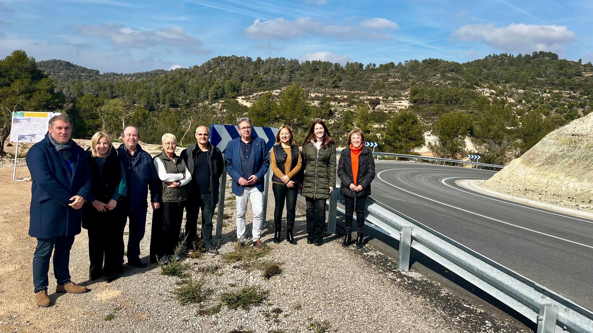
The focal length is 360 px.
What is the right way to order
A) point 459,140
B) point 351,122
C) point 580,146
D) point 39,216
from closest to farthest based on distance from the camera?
point 39,216 → point 580,146 → point 459,140 → point 351,122

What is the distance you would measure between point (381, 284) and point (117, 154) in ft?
11.5

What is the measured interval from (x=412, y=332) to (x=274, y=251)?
2.51 m

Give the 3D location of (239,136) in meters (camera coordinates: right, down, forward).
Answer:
(-0.98, -0.53, 6.26)

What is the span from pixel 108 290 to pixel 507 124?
49898mm

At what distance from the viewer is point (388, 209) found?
551 centimetres

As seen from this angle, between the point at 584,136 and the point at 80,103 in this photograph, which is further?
the point at 80,103

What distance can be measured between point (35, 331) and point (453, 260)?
4.13 m

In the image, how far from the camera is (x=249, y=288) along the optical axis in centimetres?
398

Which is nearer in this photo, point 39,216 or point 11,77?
point 39,216

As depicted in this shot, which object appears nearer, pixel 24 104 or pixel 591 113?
pixel 591 113

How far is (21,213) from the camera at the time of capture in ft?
25.2

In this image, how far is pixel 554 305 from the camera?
2.95 m

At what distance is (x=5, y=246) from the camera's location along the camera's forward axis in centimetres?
540

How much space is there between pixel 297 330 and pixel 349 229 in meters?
2.78

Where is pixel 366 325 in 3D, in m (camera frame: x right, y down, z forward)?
(0.64, 1.47, 3.31)

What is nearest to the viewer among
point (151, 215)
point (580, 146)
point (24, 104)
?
point (151, 215)

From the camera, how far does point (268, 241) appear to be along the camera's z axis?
5.83 meters

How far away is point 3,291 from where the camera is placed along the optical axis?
12.6 ft

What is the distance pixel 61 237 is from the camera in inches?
150

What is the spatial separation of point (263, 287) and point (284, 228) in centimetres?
263

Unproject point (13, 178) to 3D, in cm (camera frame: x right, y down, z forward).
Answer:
(-990, 44, 1262)

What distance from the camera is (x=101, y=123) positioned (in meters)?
44.8
